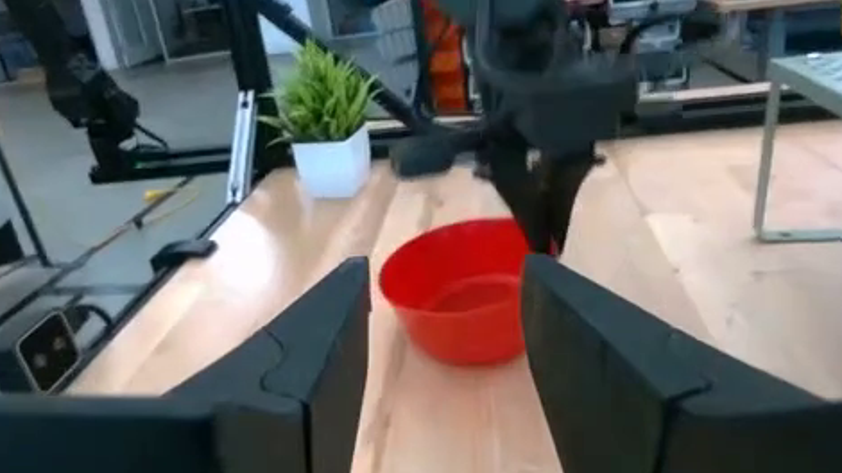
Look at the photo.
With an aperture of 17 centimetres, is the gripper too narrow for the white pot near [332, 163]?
No
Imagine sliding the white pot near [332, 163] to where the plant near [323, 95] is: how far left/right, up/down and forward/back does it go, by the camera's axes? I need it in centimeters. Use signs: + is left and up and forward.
(+0.7, +6.9, -2.7)
